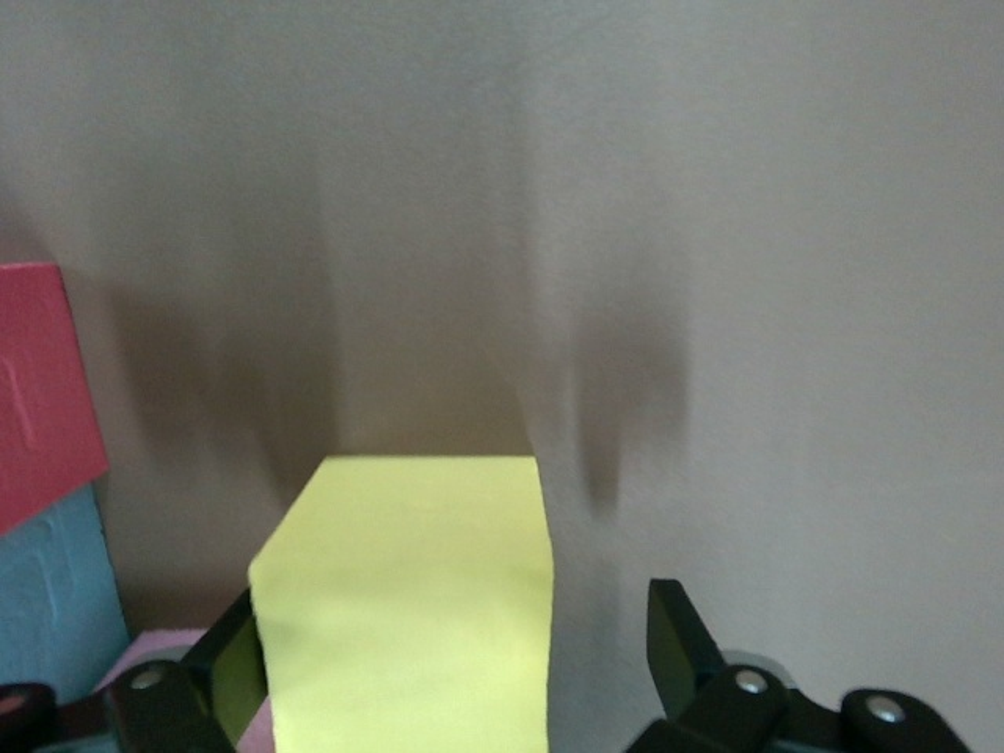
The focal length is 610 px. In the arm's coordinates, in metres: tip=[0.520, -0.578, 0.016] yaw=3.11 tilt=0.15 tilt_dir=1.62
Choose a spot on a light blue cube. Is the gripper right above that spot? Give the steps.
Light blue cube: pixel (55, 587)
Spot straight below the gripper: (468, 613)
Offset right in the picture ≈ -0.111 m
Offset up in the picture ≈ 0.009 m
Picture right, in the arm's axes = (cos(yaw), sin(yaw)) = (cos(3.11), sin(3.11)) = (-1.000, 0.032)
Picture up, in the arm's axes = (-sin(yaw), cos(yaw)) = (-0.032, -1.000)
Move = offset right × picture right + offset up × picture up = -0.111 × (-1.000, 0.032) + 0.009 × (-0.032, -1.000) = (0.111, -0.013) m
Goal = tip + move = (0.520, -0.578) + (0.111, -0.013) = (0.631, -0.591) m
Length of the move = √(0.111² + (-0.013)²) = 0.112 m
Lined up (within 0.02 m)? 0.112 ≥ 0.02, so no
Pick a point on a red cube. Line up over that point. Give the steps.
Red cube: pixel (46, 408)
Spot straight below the gripper: (468, 613)
Offset right in the picture ≈ -0.108 m
Offset up in the picture ≈ 0.058 m
Picture right, in the arm's axes = (cos(yaw), sin(yaw)) = (cos(3.11), sin(3.11)) = (-1.000, 0.032)
Picture up, in the arm's axes = (-sin(yaw), cos(yaw)) = (-0.032, -1.000)
Move = offset right × picture right + offset up × picture up = -0.108 × (-1.000, 0.032) + 0.058 × (-0.032, -1.000) = (0.106, -0.061) m
Goal = tip + move = (0.520, -0.578) + (0.106, -0.061) = (0.626, -0.639) m
Length of the move = √(0.106² + (-0.061)²) = 0.122 m
Lined up already (within 0.02 m)? 0.122 ≥ 0.02, so no
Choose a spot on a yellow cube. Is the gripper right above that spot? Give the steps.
Yellow cube: pixel (405, 604)
Spot straight below the gripper: (468, 613)
Offset right in the picture ≈ -0.010 m
Offset up in the picture ≈ 0.028 m
Picture right, in the arm's axes = (cos(yaw), sin(yaw)) = (cos(3.11), sin(3.11)) = (-1.000, 0.032)
Picture up, in the arm's axes = (-sin(yaw), cos(yaw)) = (-0.032, -1.000)
Move = offset right × picture right + offset up × picture up = -0.010 × (-1.000, 0.032) + 0.028 × (-0.032, -1.000) = (0.009, -0.028) m
Goal = tip + move = (0.520, -0.578) + (0.009, -0.028) = (0.529, -0.606) m
Length of the move = √(0.009² + (-0.028)²) = 0.029 m
Lined up (within 0.02 m)? 0.029 ≥ 0.02, so no
